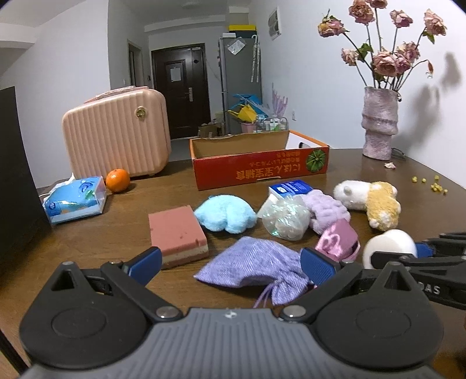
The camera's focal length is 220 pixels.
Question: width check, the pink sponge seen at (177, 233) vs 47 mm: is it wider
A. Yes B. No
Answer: A.

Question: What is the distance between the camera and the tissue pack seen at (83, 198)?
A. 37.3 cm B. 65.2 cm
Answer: A.

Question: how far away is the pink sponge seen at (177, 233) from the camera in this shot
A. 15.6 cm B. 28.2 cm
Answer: B.

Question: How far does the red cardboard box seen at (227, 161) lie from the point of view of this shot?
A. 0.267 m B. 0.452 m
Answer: B.

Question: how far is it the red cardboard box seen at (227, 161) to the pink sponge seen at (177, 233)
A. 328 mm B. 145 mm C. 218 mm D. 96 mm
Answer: C.

